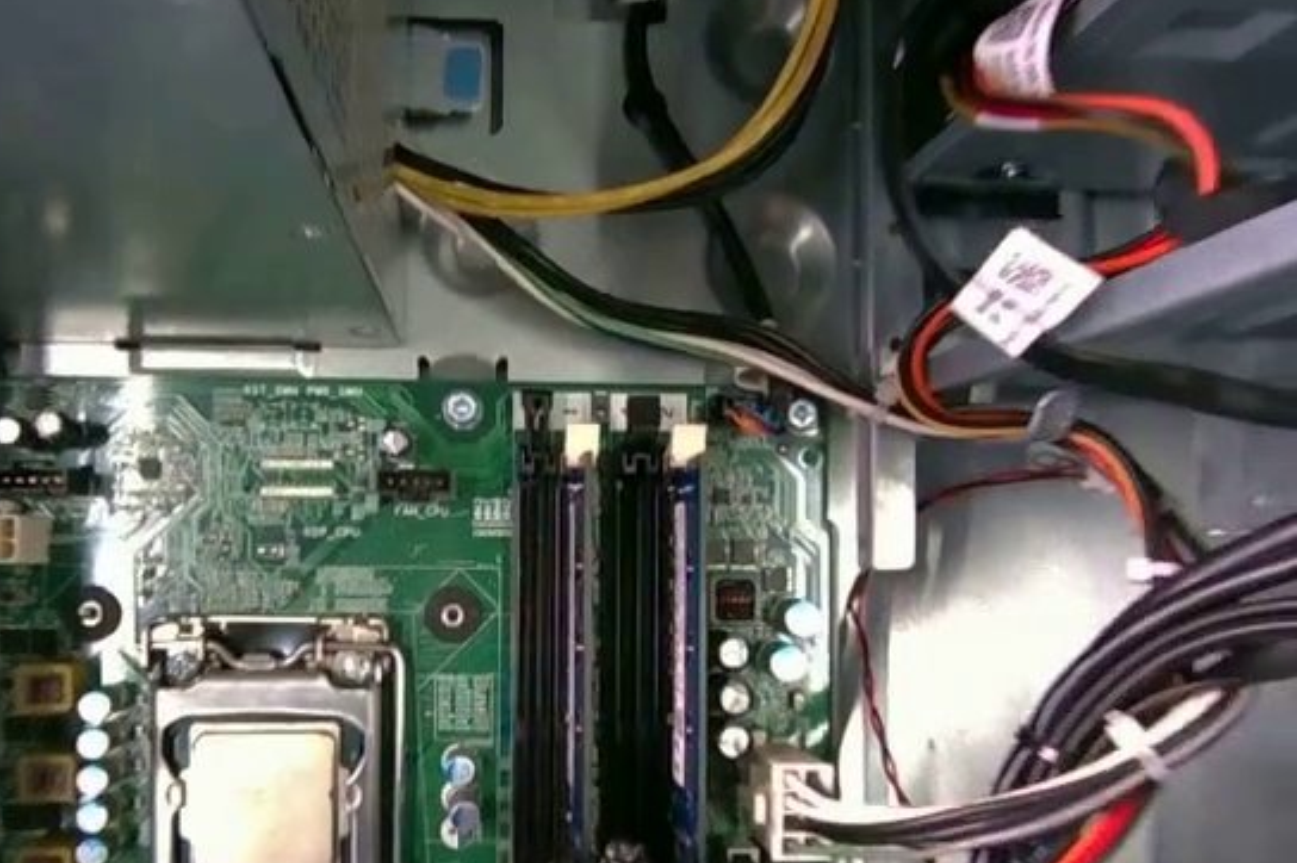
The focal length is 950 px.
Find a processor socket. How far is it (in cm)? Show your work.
Position in the image: (263, 799)
Edges: (156, 784), (389, 784)
Size in the image = 389 - 156 = 233 px
Actual size ≈ 4.7 cm
Depth = focal length * actual size / size in the image = 950 * 4.7 / 233 = 19.2 cm
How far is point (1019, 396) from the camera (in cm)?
18.2
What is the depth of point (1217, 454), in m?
0.16
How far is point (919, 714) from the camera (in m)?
0.22
